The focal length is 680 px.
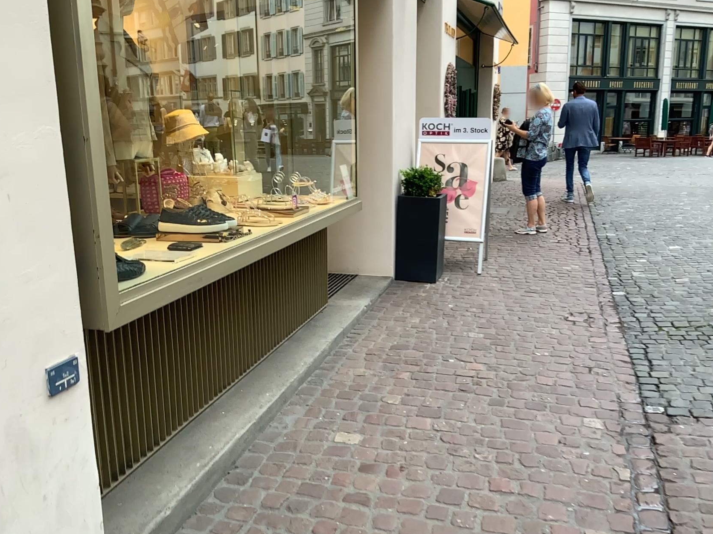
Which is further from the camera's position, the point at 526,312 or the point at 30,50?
the point at 526,312

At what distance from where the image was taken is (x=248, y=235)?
2.85 m

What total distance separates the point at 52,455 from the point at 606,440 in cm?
222

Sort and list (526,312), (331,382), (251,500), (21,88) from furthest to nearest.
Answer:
(526,312), (331,382), (251,500), (21,88)

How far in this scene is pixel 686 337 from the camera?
13.7ft

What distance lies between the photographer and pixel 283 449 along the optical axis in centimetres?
284

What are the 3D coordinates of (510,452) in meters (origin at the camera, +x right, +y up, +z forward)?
(0.64, -0.77, 2.80)

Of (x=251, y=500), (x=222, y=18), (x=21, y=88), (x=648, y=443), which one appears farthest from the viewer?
(x=222, y=18)

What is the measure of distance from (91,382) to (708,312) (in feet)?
13.4

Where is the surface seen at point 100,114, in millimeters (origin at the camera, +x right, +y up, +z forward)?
(-674, 404, 1807)

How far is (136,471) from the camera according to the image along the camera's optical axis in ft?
8.05

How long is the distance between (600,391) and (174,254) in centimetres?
221

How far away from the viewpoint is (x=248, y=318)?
340 centimetres

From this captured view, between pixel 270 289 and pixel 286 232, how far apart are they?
64cm

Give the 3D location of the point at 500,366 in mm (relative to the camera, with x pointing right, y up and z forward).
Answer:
(794, -548, 3736)

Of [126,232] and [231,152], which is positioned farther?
[231,152]

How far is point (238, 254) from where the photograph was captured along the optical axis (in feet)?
8.79

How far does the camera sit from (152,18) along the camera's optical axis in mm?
3423

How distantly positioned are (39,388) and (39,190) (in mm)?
468

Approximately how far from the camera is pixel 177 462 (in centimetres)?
255

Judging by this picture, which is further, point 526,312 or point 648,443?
point 526,312

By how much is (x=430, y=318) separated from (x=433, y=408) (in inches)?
55.2

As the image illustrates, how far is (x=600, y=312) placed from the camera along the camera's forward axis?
15.5 ft
